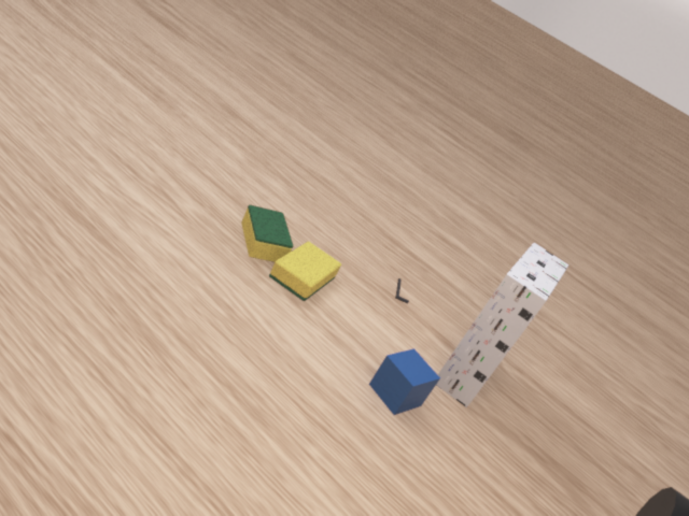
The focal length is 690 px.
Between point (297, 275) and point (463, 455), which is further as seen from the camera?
point (297, 275)

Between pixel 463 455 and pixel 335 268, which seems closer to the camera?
pixel 463 455

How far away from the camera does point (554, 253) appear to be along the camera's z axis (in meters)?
1.693

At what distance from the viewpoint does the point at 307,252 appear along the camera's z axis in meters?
1.145

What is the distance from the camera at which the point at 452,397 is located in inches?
41.26

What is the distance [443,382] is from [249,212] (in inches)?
16.69

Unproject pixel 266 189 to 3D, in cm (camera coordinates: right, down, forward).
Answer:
(-15.1, -13.2, 133.1)

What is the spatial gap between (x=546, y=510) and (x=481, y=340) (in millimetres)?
242

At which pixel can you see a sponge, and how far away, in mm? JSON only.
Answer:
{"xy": [305, 270], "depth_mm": 1098}

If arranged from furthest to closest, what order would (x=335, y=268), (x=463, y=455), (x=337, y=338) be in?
(x=335, y=268) → (x=337, y=338) → (x=463, y=455)

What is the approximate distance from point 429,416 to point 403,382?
85 millimetres

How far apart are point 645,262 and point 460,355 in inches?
44.01

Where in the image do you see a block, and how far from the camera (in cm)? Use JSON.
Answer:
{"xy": [404, 381], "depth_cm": 94.1}

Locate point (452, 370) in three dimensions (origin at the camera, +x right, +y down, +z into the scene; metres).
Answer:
(0.162, 0.168, 1.034)

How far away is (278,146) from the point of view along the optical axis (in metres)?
1.513

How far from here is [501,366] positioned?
1178 millimetres

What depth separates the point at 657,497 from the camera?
0.809 meters

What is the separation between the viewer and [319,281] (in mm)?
1092

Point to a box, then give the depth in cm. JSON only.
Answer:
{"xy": [501, 324], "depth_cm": 97.6}

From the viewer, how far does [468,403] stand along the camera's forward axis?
103.8 cm
